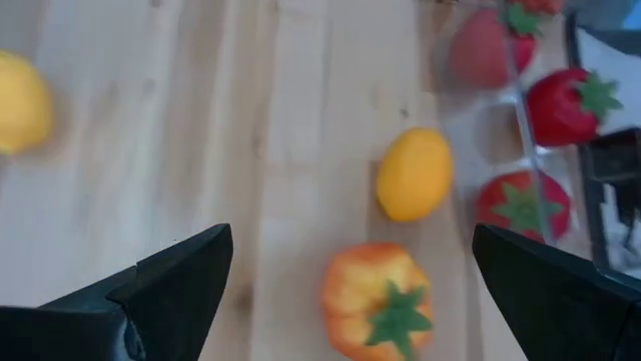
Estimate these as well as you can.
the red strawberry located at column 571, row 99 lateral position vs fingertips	0.192 meters to the right
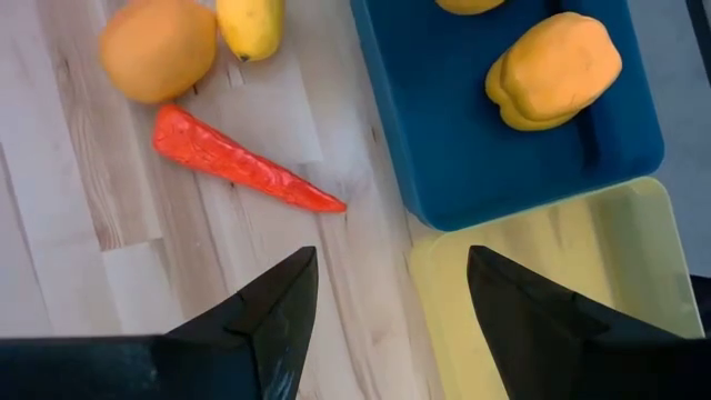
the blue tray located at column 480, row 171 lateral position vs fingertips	0.090 meters to the right
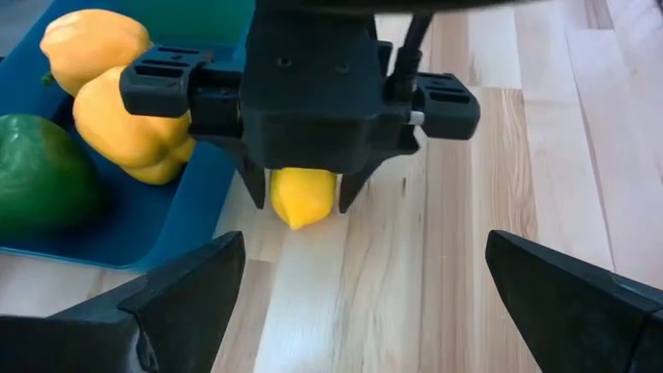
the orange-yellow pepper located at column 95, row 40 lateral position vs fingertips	0.195 meters to the left
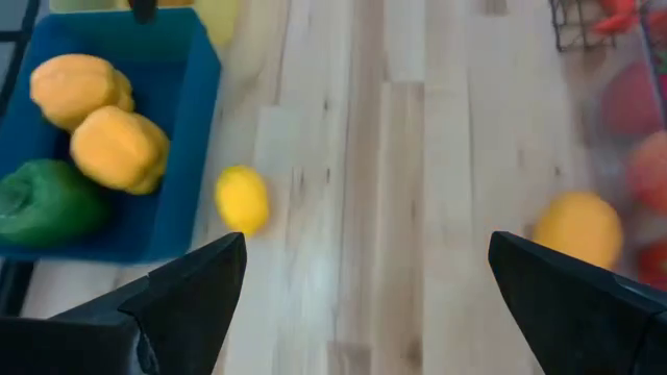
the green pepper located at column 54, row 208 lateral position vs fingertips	0.255 meters to the left
